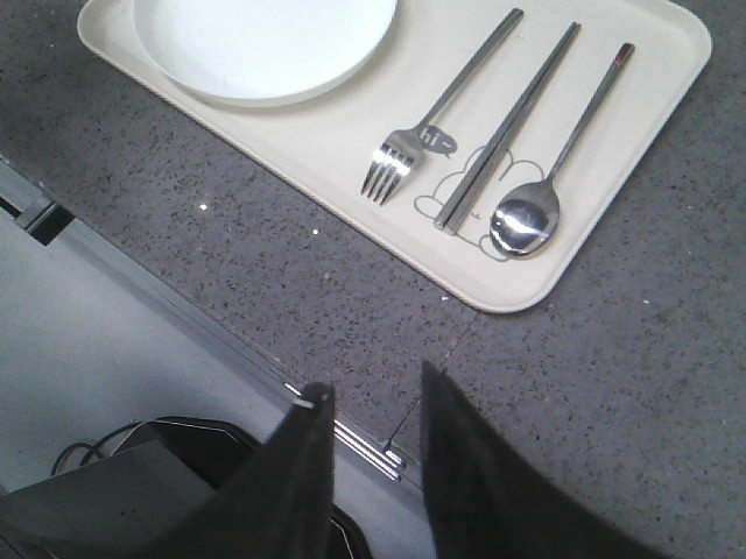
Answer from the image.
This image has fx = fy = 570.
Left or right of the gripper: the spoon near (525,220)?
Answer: Right
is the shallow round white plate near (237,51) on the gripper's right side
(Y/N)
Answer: N
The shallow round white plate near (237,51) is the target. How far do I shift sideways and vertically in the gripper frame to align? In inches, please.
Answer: Left 3.9 inches, then up 2.7 inches
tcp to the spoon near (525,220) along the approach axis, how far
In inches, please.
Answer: 9.3 inches
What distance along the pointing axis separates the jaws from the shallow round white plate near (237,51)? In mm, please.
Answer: 333 millimeters
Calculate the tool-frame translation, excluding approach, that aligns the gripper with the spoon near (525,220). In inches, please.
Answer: Right 3.5 inches, then down 1.0 inches
